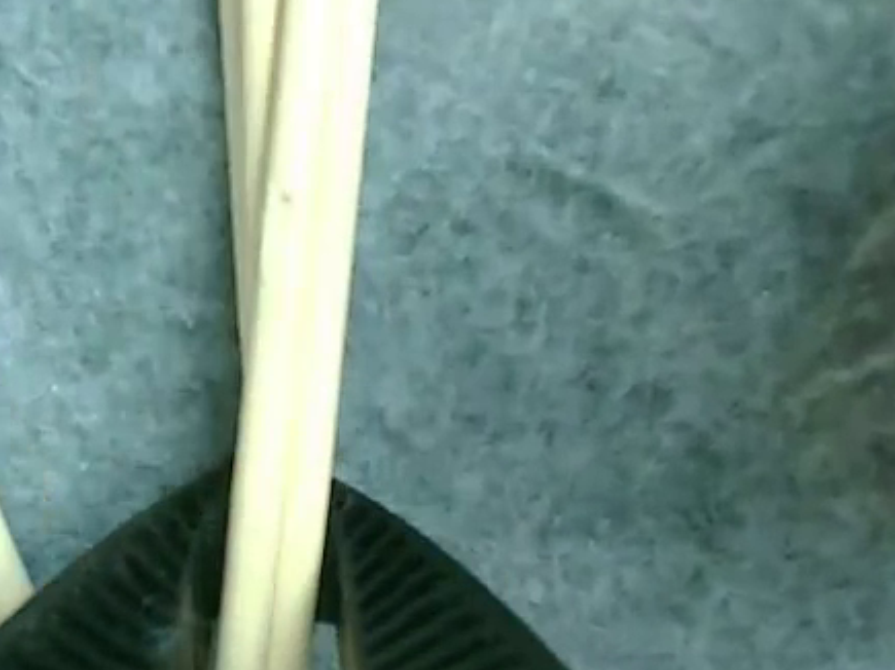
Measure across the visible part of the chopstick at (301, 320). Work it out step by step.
Physical size ~ 1.1 cm
Edge pixels: (255, 316), (345, 325)
Apparent size = sqrt((345 - 255)**2 + (325 - 316)**2) = 90 px
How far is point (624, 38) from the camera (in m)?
0.11
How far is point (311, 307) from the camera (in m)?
0.10
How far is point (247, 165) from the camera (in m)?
0.11
